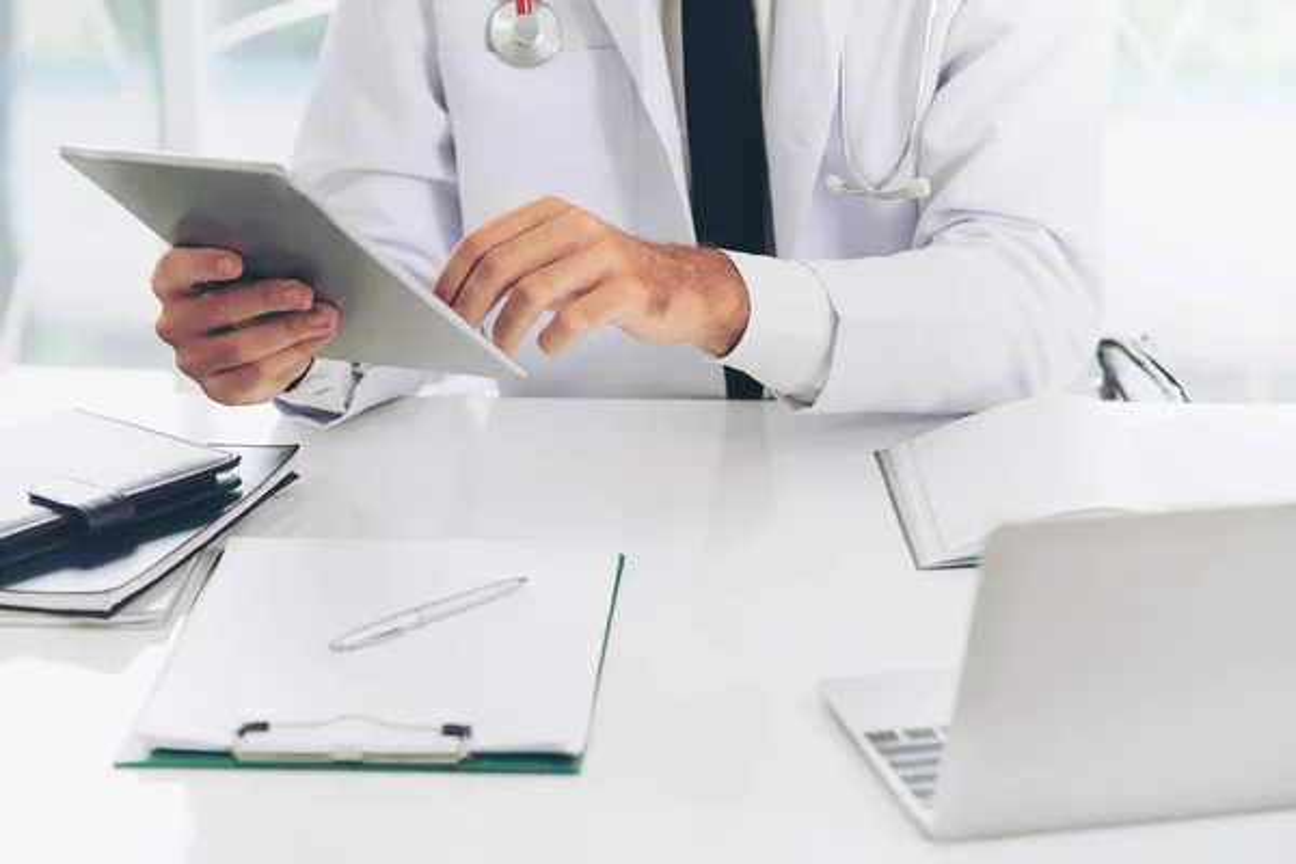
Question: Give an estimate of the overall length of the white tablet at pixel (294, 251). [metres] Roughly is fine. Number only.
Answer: 0.29

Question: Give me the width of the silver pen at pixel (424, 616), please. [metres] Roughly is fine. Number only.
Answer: 0.01

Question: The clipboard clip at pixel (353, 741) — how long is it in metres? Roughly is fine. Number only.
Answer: 0.11

